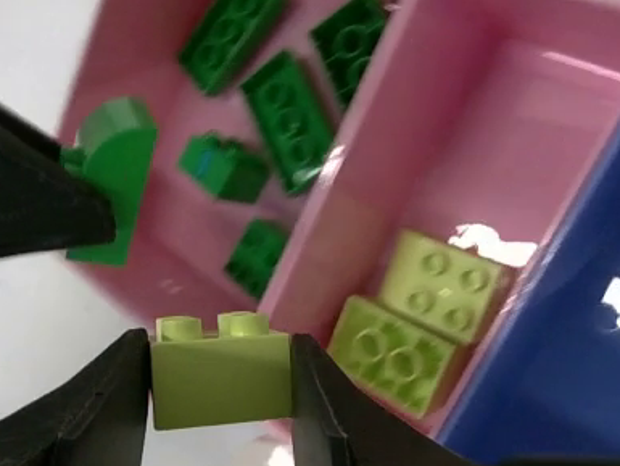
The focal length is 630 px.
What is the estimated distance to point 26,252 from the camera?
0.575ft

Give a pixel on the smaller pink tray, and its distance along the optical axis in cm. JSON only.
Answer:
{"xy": [520, 126], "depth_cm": 25.8}

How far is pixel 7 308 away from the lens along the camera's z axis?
1.400ft

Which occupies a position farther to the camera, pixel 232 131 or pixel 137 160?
pixel 232 131

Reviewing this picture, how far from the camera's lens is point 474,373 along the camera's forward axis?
19.2 centimetres

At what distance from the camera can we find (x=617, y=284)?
237mm

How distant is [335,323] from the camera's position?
27.4 cm

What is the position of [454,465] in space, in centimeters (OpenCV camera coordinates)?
(1.7, 2.7, 7.5)

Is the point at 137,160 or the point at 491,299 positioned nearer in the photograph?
the point at 137,160

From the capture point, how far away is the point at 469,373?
0.631 ft

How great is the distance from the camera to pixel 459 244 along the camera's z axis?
26.8 cm

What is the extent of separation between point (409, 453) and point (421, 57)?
173 mm

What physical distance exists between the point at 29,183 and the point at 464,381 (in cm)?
13.9

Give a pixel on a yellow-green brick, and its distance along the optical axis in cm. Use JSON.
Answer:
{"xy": [219, 376], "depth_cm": 13.6}

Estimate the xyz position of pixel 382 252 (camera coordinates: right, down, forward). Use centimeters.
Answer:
(3.1, 0.9, 27.8)

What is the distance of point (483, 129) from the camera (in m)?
0.265

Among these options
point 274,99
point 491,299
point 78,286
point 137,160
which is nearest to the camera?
point 137,160

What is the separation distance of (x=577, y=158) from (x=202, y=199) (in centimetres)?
18.2

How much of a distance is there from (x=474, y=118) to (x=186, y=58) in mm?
156
